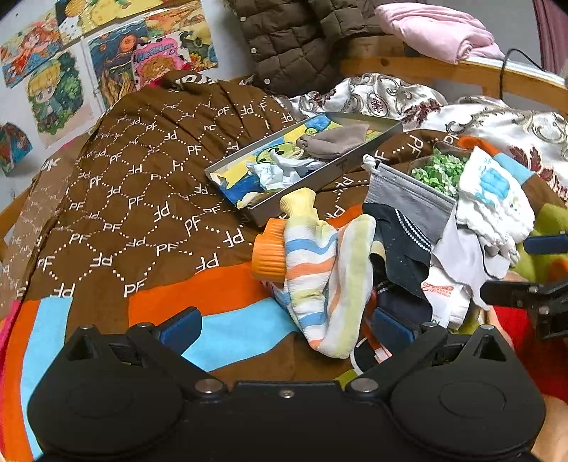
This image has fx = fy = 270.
Operator: the point at (152, 329) vs the point at (468, 322), which is further away
Robot: the point at (468, 322)
Operator: Please determine how far apart the point at (304, 203) and the point at (155, 134) are. [millimeters] No need to be exact.
Robot: 484 mm
Operator: At what distance from the camera does the point at (304, 203) appear? [millimeters] No need to be exact.
Robot: 249 mm
Operator: Along the camera's depth axis, how much farther is the point at (155, 134) than the point at (340, 329)? [millimeters] No need to be exact.
Robot: 352 mm
Operator: What's the depth of the point at (401, 163) in this frame? [millimeters] No need to be exact.
Robot: 375 mm
Operator: Depth estimate for the point at (191, 231), please. [millimeters] No need to be exact.
Robot: 378 mm
